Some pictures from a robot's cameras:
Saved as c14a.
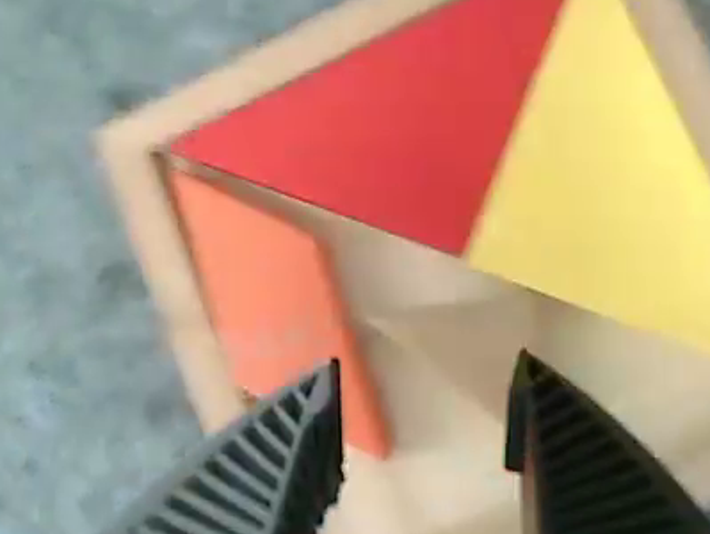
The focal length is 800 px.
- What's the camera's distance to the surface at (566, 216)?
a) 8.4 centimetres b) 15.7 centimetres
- b
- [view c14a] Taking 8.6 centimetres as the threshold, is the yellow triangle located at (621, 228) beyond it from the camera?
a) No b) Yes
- b
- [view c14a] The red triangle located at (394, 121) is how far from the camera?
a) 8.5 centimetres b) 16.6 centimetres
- b
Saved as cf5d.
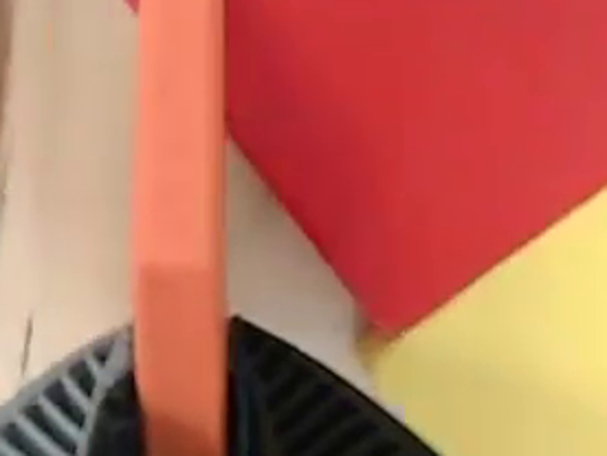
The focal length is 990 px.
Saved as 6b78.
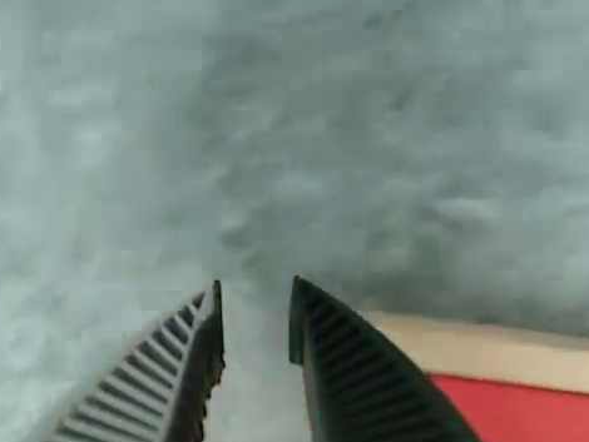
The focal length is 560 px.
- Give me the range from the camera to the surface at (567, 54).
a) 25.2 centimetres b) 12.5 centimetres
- b
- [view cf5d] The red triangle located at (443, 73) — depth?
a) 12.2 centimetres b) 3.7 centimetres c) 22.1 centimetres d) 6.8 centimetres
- a
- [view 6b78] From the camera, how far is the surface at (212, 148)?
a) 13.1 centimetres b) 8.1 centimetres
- a
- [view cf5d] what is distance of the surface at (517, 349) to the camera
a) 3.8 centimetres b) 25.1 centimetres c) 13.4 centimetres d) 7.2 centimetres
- c
